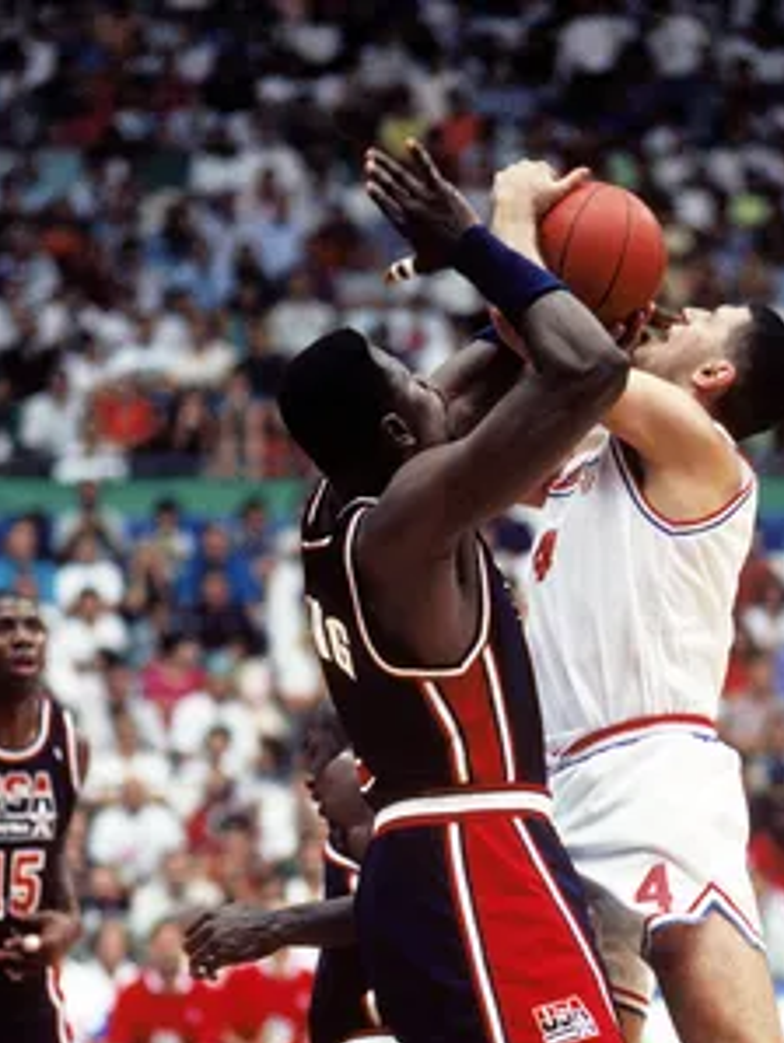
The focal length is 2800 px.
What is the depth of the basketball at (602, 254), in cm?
476.2
